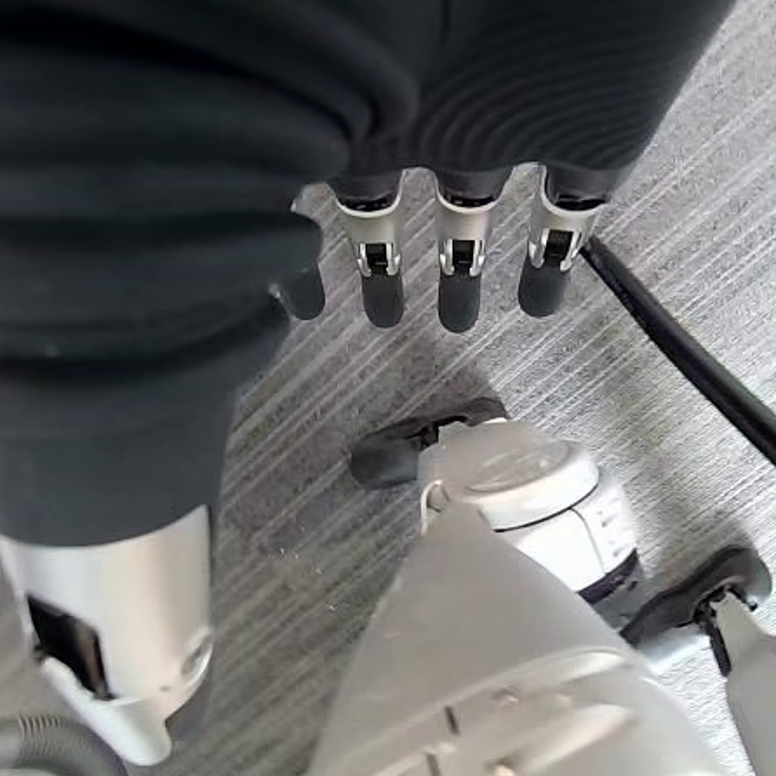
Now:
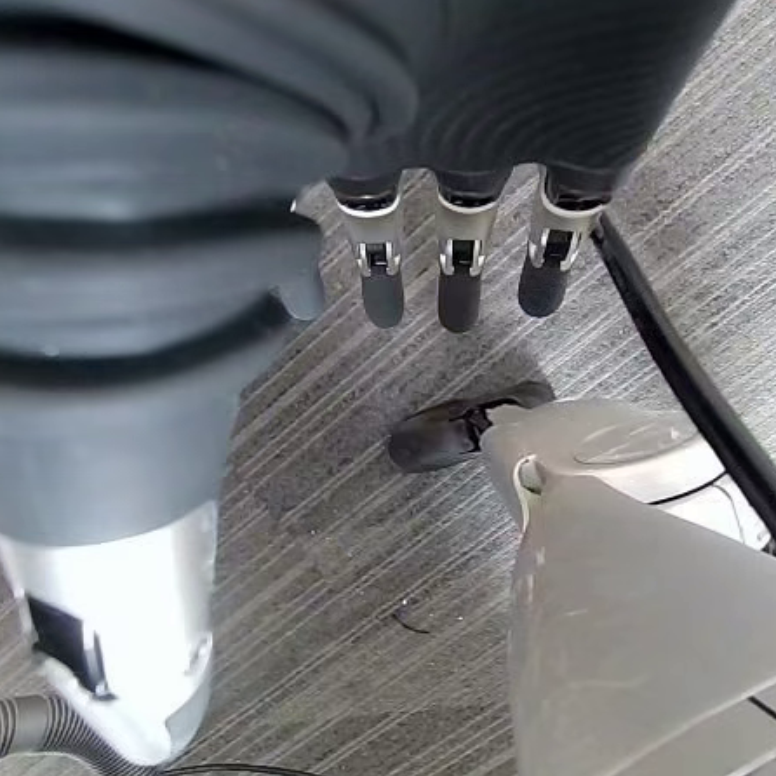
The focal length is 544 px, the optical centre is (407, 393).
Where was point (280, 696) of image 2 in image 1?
[257, 713]
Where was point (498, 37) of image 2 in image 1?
on the gripper
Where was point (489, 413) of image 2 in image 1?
[441, 430]
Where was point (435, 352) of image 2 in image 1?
[392, 373]
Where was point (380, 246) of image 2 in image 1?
on the gripper
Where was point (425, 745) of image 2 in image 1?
hidden
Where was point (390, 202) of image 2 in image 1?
on the gripper
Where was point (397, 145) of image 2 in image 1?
on the gripper
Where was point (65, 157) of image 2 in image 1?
on the gripper
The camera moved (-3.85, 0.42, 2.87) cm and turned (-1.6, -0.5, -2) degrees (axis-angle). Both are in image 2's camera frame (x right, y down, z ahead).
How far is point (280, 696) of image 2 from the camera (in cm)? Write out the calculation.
Match in image 1: (257, 713)
Lens distortion: small
With the camera's turn undone = (257, 713) rotated by (1.6, 0.5, 2) degrees = (254, 687)
Disparity in x = 254 - 280 = -26 px
Pixels from centre = 254 - 407 = -153 px
Depth = (focal length * move right - pixels from centre * move ahead) / disparity = (544 * (-3.85) - (-153) * 2.87) / (-26) = (-2094.4 - (-439.11)) / (-26) = -1655.29 / (-26) = 63.7 cm
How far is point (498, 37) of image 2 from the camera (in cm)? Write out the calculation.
Match in image 1: it moves with the camera, so can't triangulate
Depth ~ 6.3 cm
